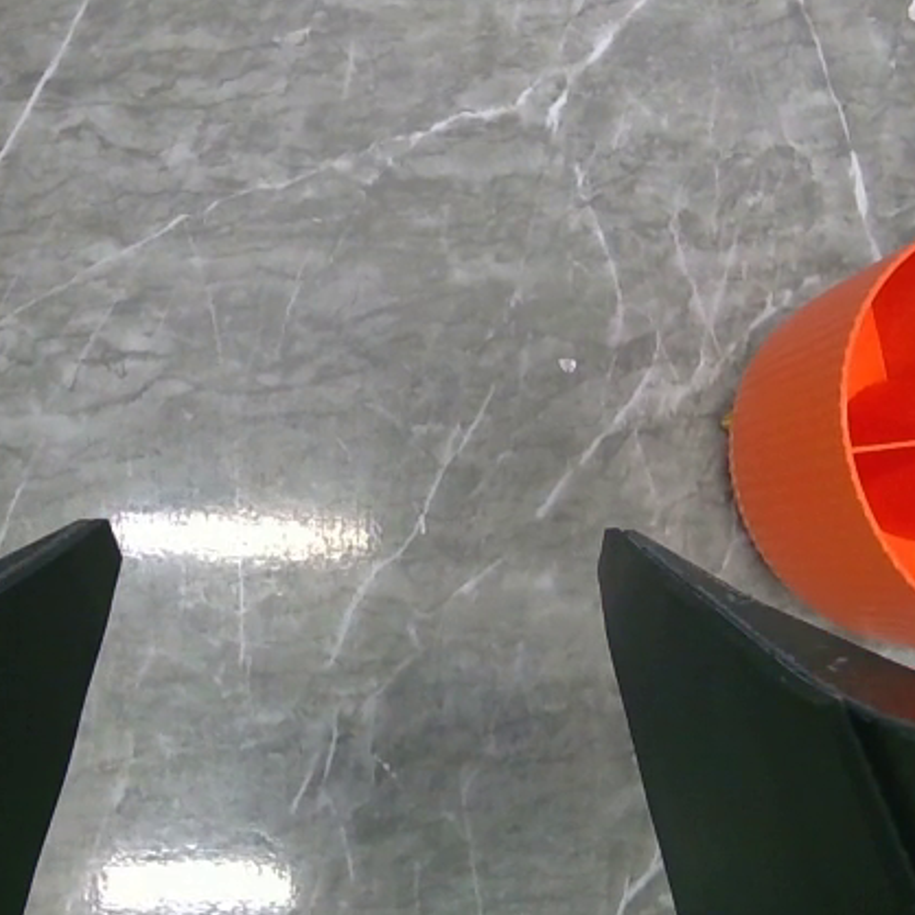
Is the right half of the image free of the orange organiser located at 913,427? Answer in JSON.
Answer:
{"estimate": "no"}
Which way should the orange organiser located at 913,427 slide to get farther from the centre of the photo, left or right? Answer in JSON.
Answer:
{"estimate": "right"}
